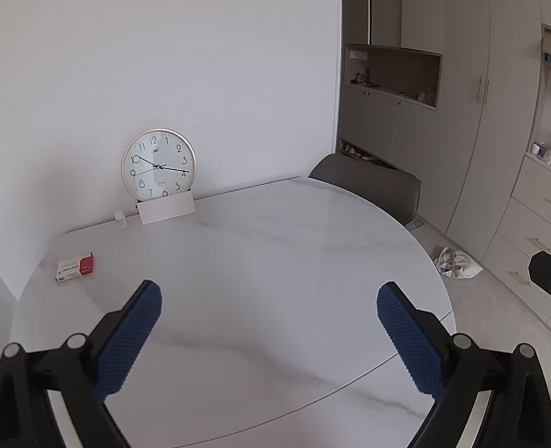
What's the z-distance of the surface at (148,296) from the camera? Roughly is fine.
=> About 0.10 m
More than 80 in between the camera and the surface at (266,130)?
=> No
